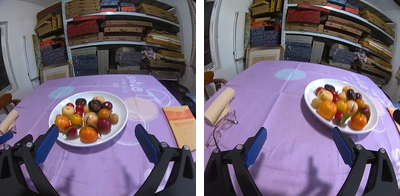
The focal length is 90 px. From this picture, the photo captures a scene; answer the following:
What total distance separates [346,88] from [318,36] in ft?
4.080

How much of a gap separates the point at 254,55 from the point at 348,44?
1.485 meters

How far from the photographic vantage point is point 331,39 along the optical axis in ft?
3.803

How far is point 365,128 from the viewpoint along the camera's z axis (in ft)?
0.647

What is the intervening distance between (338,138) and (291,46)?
1397mm

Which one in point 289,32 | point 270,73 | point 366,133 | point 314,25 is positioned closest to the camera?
point 366,133

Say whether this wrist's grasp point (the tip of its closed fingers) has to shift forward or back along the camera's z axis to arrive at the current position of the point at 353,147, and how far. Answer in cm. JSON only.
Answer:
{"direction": "back", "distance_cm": 6.3}

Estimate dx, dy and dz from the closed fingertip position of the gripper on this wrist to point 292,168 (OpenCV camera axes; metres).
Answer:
(-0.014, 0.087, 0.004)

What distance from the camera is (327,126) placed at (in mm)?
222

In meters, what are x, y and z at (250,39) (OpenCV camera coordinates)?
(-0.864, -1.032, 1.180)

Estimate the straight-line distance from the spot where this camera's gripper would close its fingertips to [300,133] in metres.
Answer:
0.082

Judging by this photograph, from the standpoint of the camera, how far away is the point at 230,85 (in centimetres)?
33.9

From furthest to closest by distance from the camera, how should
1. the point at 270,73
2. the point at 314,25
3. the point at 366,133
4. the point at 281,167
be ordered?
the point at 314,25, the point at 270,73, the point at 366,133, the point at 281,167

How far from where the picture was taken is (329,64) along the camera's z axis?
50.55 inches

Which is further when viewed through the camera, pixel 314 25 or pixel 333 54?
pixel 333 54

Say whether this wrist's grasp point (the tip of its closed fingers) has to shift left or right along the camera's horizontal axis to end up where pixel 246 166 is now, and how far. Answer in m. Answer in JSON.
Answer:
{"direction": "left", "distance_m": 0.039}

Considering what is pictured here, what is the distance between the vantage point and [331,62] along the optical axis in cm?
125.1

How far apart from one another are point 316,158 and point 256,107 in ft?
0.703

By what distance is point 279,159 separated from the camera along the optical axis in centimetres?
14.4

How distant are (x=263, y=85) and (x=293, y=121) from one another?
0.214 metres

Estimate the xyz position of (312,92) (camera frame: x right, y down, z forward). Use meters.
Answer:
(0.035, -0.018, 0.306)

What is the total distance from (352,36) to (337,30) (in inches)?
9.26

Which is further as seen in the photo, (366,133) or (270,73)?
(270,73)

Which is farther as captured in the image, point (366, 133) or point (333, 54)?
point (333, 54)

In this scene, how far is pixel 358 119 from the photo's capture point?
0.625ft

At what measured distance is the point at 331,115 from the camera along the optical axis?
0.691 ft

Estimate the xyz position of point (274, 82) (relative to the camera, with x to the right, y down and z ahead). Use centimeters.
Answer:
(-11.6, -6.6, 38.1)
